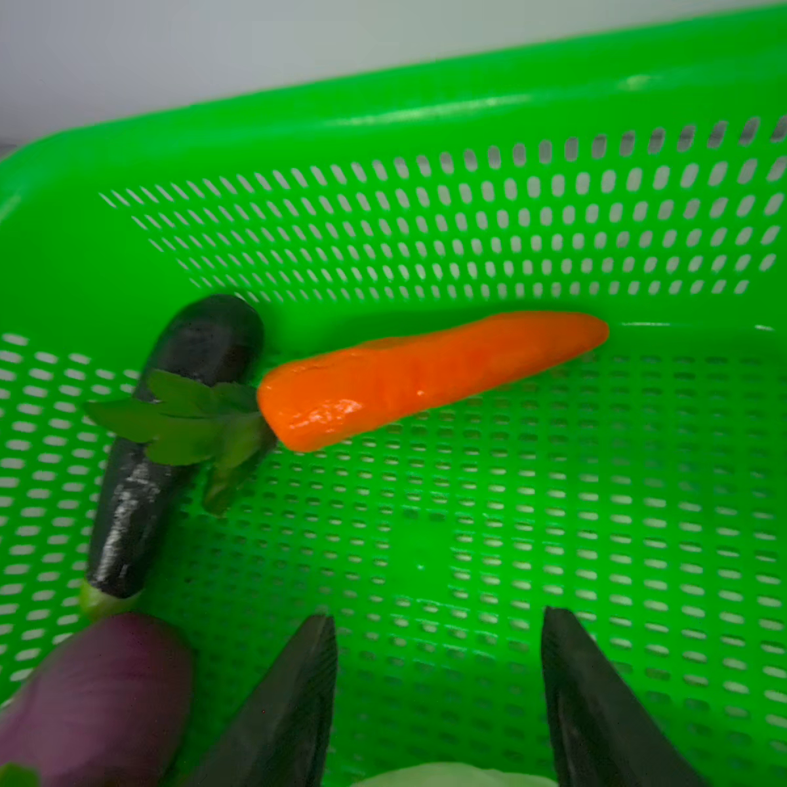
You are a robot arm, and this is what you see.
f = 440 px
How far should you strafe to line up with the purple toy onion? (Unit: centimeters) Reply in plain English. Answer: Roughly 10.7 cm left for the purple toy onion.
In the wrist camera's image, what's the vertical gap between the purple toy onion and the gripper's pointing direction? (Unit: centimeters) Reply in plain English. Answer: 6.6 cm down in the tool frame.
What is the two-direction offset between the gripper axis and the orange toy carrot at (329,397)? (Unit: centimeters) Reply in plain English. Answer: 3.8 cm left and 0.4 cm up, then it's aligned.
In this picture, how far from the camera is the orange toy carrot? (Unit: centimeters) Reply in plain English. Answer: The camera is 17.4 cm from the orange toy carrot.
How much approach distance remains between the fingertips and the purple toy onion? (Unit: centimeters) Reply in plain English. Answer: 1.9 cm from the fingertips.
